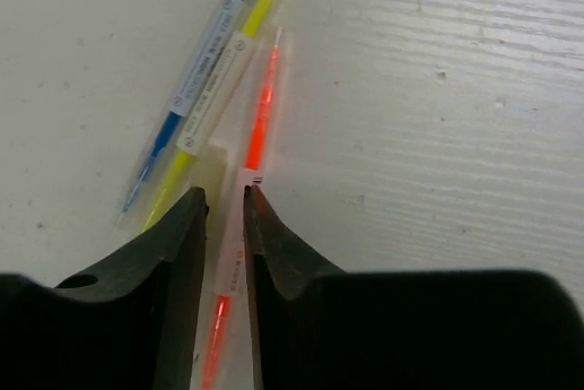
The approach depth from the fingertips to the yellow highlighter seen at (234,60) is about two inches.
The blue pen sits seven inches from the camera.
